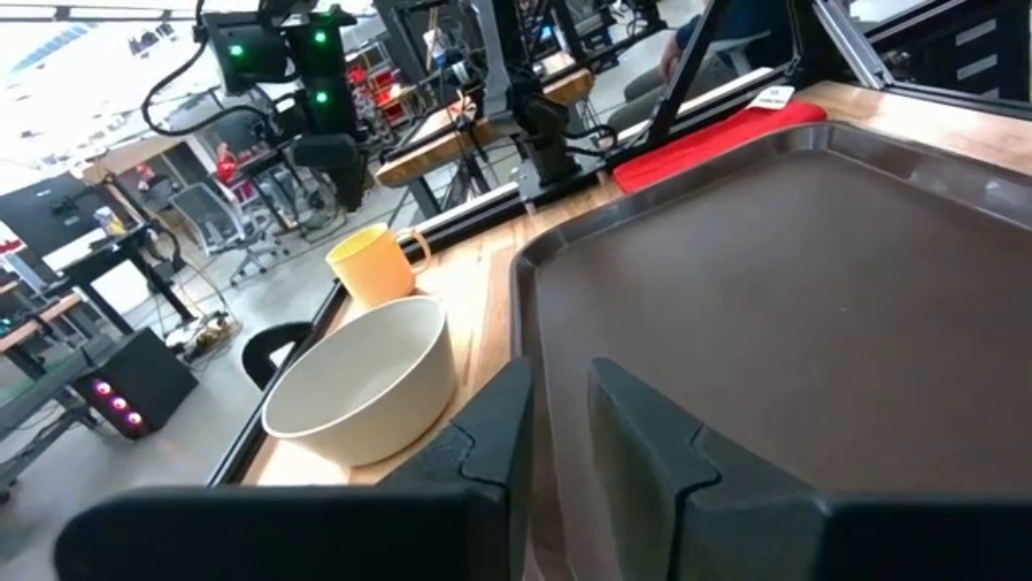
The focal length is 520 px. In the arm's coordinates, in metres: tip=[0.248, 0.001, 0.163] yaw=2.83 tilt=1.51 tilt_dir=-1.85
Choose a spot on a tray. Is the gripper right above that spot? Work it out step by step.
Tray: at (800, 284)
Where the gripper would land: below the image
Offset right in the image ≈ 0.133 m
Offset up in the image ≈ 0.245 m
Image right, in the arm's axes = (cos(yaw), sin(yaw)) = (cos(2.83), sin(2.83)) = (-0.952, 0.307)
Image up, in the arm's axes = (-sin(yaw), cos(yaw)) = (-0.307, -0.952)
Move = offset right × image right + offset up × image up = 0.133 × (-0.952, 0.307) + 0.245 × (-0.307, -0.952) = (-0.202, -0.192) m
Target = tip + move = (0.248, 0.001) + (-0.202, -0.192) = (0.046, -0.191) m
Distance to move = √((-0.202)² + (-0.192)²) = 0.279 m
Lined up (within 0.02 m)? 0.279 ≥ 0.02, so no
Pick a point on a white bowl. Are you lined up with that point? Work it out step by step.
White bowl: at (345, 373)
Where the gripper would land: below the image
Offset right in the image ≈ -0.250 m
Offset up in the image ≈ 0.333 m
Image right, in the arm's axes = (cos(yaw), sin(yaw)) = (cos(2.83), sin(2.83)) = (-0.952, 0.307)
Image up, in the arm's axes = (-sin(yaw), cos(yaw)) = (-0.307, -0.952)
Move = offset right × image right + offset up × image up = -0.250 × (-0.952, 0.307) + 0.333 × (-0.307, -0.952) = (0.136, -0.394) m
Target = tip + move = (0.248, 0.001) + (0.136, -0.394) = (0.384, -0.393) m
Distance to move = √(0.136² + (-0.394)²) = 0.417 m
Lined up (within 0.02 m)? 0.417 ≥ 0.02, so no
